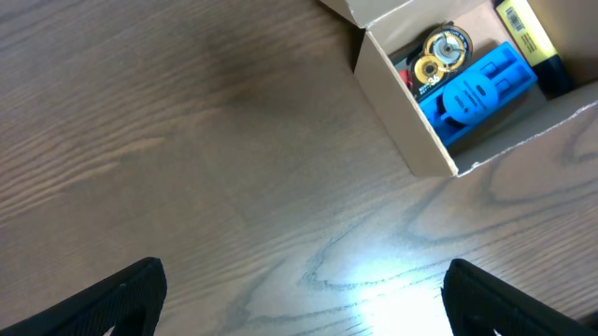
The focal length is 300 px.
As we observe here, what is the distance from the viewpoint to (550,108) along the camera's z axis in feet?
0.925

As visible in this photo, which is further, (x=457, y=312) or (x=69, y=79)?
(x=69, y=79)

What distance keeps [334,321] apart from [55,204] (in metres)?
0.344

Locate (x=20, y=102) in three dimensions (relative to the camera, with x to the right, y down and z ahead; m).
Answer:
(-0.336, -0.079, 0.359)

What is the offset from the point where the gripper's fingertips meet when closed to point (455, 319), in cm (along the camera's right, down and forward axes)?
(4.6, 1.1, -0.7)

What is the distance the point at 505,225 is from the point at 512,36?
0.670 feet

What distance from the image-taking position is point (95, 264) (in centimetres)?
34.3

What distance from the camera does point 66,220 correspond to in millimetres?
347

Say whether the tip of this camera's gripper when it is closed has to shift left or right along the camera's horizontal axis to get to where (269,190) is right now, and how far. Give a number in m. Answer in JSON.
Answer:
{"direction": "left", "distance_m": 0.034}

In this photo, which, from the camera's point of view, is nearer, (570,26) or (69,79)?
(570,26)

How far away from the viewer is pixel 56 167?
0.351 m

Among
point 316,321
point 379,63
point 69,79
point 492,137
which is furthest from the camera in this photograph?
point 69,79

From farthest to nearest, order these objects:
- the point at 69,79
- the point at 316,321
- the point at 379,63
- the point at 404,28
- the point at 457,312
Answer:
1. the point at 69,79
2. the point at 316,321
3. the point at 404,28
4. the point at 379,63
5. the point at 457,312

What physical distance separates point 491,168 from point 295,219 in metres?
0.217

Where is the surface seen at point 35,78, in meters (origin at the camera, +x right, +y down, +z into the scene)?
(-0.317, -0.107, 0.359)

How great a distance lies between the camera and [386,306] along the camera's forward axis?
322mm

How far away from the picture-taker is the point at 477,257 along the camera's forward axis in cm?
31.9

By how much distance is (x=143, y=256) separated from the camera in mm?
340

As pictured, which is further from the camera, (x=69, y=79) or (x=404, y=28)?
(x=69, y=79)

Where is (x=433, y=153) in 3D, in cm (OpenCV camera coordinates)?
(10.5, -1.2, 24.1)

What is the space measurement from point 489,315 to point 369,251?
0.259 meters

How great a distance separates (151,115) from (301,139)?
0.574ft

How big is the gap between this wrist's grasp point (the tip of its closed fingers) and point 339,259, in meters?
0.244

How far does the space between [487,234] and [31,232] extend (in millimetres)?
512

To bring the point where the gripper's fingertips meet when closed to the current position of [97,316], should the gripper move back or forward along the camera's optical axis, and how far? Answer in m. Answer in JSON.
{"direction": "back", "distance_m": 0.029}

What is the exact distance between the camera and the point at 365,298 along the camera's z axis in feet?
1.061

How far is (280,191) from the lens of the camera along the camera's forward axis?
33.4 cm
